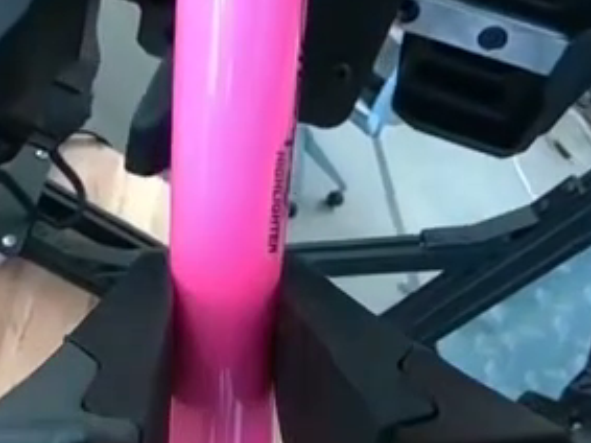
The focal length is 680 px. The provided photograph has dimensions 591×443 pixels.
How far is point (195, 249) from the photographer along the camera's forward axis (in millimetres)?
96

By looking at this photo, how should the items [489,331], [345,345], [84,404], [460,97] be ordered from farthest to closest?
[489,331], [460,97], [345,345], [84,404]

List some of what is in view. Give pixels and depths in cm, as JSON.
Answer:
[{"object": "barrel", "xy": [230, 151], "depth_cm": 9.3}]

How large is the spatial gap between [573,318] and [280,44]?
2580mm

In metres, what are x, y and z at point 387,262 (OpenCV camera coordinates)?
(0.065, 0.029, 0.524)

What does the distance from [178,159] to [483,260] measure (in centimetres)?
45.9

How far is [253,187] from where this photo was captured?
0.313 feet

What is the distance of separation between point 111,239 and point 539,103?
17.40 inches

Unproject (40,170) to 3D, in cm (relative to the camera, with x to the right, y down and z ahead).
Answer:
(-20.0, -4.0, 50.7)

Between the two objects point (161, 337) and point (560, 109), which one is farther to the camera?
point (560, 109)

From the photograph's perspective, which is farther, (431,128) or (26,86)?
(431,128)

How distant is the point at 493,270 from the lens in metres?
0.528

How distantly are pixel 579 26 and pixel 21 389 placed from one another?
0.141 meters

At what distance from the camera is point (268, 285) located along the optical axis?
0.100 m

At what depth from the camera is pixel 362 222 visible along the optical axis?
9.462ft

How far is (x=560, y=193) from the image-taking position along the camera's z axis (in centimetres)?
50.5

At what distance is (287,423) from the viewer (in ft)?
0.329

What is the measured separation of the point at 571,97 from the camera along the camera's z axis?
164 mm
